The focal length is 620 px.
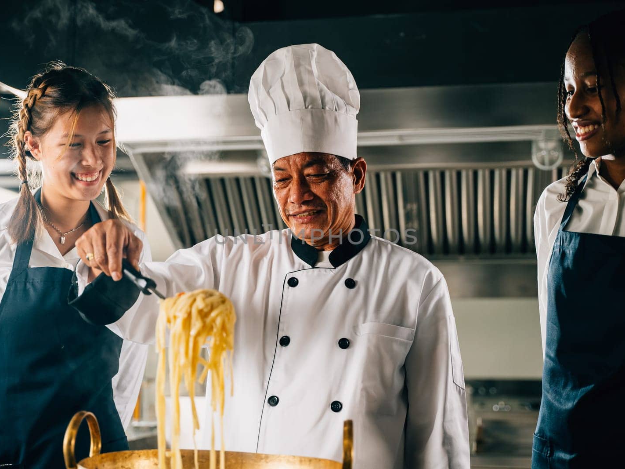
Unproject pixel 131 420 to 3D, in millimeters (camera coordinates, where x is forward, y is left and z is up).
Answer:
(2351, 689, -711)

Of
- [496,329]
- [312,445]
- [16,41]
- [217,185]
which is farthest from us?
[496,329]

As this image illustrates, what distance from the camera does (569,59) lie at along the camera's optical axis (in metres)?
2.02

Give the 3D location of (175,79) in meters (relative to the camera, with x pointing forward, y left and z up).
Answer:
(2.48, 0.55, 0.62)

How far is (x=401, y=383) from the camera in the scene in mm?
1940

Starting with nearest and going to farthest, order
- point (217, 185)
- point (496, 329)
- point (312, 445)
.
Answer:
point (312, 445) < point (217, 185) < point (496, 329)

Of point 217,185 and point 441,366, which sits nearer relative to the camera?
point 441,366

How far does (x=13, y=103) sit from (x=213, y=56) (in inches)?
30.5

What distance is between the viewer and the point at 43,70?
2.26 meters

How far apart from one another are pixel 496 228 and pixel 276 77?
2.08 metres

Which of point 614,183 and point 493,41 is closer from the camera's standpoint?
point 614,183

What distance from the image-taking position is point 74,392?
2004 millimetres

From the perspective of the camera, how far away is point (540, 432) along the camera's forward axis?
190cm

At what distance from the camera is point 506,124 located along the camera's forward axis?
2.53m

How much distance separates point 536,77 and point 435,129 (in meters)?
0.45

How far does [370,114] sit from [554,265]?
39.0 inches

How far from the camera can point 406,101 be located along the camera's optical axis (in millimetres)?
2522

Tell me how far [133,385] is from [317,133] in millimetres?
1097

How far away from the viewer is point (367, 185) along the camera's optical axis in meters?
3.43

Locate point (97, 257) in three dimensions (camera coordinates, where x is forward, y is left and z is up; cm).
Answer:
(197, 69, -7)

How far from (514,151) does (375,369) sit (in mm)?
1568

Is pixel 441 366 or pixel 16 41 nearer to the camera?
pixel 441 366

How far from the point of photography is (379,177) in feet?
11.4
